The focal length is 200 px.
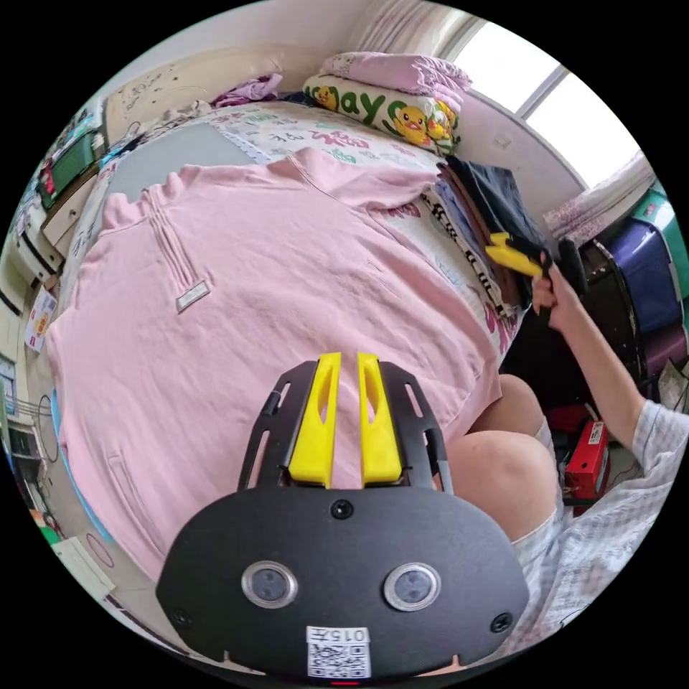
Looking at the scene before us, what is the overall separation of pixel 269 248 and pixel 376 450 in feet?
0.924

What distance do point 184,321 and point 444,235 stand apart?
54.0 cm

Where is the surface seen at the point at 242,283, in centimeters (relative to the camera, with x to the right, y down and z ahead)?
(-13.1, -8.5, 22.5)

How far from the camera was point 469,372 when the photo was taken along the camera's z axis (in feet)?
0.898

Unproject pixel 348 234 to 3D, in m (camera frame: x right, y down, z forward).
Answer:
(0.003, -0.189, 0.295)

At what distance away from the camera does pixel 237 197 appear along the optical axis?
0.265 metres

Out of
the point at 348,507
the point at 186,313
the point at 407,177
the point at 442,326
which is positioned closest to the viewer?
the point at 348,507

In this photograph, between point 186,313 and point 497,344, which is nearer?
point 186,313

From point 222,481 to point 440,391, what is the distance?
0.912ft

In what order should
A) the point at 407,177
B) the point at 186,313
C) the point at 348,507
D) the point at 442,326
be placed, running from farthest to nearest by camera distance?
1. the point at 407,177
2. the point at 442,326
3. the point at 186,313
4. the point at 348,507

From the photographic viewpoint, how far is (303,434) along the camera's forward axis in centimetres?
7.4

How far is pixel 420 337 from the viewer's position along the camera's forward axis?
0.265 meters

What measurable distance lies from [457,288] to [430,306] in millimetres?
100

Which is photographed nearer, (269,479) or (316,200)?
(269,479)

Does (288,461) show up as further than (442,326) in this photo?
No

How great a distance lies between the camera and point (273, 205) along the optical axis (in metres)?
0.277

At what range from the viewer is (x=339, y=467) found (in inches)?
7.56

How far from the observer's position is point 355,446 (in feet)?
0.665

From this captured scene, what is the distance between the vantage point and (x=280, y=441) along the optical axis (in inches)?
2.75

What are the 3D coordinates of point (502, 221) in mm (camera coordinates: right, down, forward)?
(366, -305, 328)

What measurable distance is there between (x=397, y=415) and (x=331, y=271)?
230 mm

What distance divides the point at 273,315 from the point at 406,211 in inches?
15.41

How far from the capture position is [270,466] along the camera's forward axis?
61 millimetres
